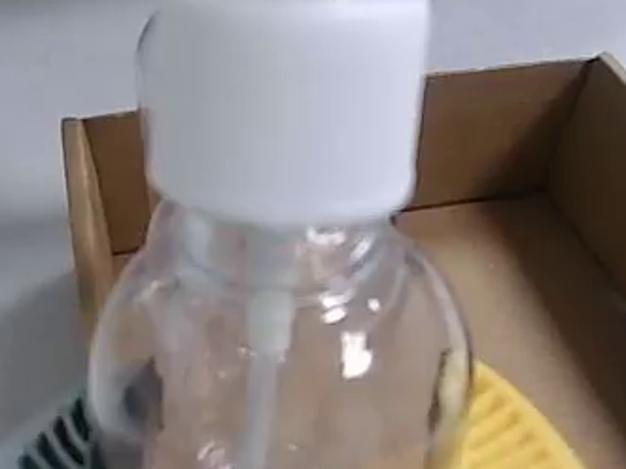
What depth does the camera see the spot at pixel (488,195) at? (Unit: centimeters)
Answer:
29.2 centimeters
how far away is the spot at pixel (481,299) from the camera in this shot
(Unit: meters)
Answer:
0.261 meters
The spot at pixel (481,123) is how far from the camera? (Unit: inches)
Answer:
10.6 inches
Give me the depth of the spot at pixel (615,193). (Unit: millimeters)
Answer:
260 millimeters
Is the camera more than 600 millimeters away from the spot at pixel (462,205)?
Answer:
Nope
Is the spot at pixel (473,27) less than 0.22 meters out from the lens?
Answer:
Nope
